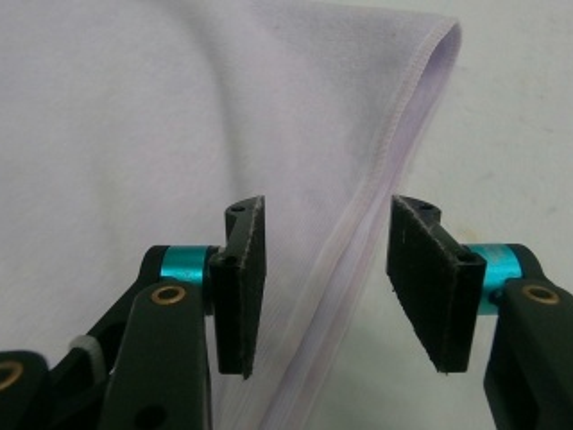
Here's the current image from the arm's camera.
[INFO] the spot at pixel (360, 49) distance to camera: 8.5 in
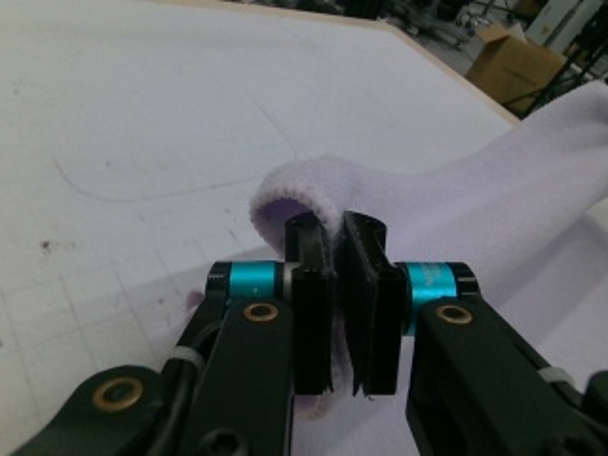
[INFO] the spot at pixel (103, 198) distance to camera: 7.6 in
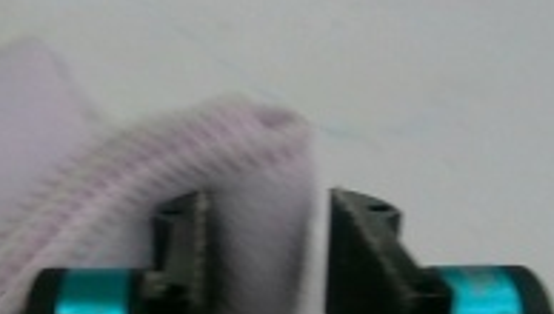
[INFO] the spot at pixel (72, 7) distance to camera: 8.9 in
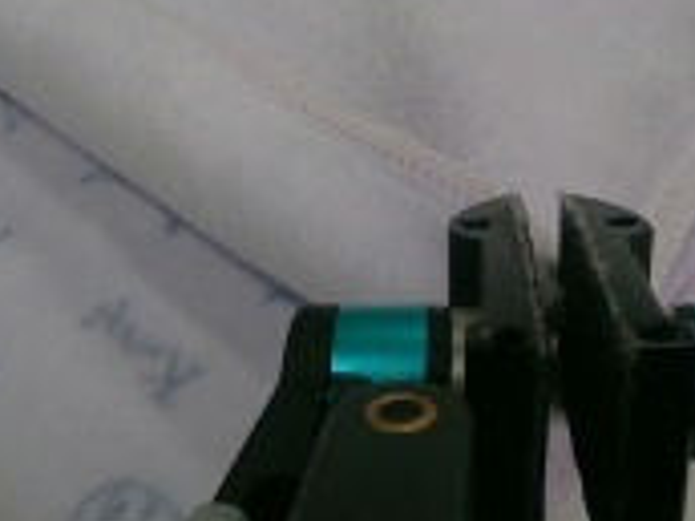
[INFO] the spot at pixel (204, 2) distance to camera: 8.2 in
